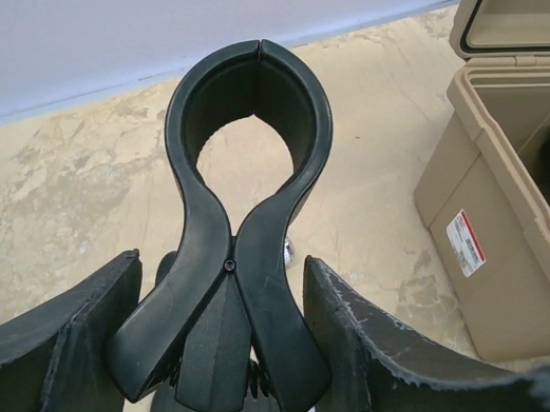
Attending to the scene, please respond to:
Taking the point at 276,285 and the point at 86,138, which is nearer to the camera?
the point at 276,285

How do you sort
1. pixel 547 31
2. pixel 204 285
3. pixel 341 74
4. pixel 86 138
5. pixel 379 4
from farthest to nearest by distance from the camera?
1. pixel 379 4
2. pixel 341 74
3. pixel 86 138
4. pixel 547 31
5. pixel 204 285

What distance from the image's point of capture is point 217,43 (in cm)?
64.3

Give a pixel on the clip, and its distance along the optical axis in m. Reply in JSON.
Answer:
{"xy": [248, 136], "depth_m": 0.567}

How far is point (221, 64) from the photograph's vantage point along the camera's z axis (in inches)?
4.75

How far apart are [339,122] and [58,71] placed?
1.201ft

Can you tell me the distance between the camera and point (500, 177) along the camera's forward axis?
14.13 inches

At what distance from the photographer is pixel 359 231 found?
1.661 feet

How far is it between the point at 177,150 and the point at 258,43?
3.7 centimetres

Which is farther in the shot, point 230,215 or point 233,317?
point 230,215

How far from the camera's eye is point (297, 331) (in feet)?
0.337

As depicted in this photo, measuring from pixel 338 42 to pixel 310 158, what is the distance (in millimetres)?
644

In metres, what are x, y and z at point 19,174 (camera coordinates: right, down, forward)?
(-0.288, -0.036, 0.492)

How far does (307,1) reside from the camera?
2.191 ft

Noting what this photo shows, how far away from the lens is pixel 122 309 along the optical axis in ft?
0.383

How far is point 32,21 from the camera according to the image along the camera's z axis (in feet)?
1.600

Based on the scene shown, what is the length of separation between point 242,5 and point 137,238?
0.358 metres

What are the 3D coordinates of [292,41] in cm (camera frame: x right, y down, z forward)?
(2.7, -25.3, 69.2)
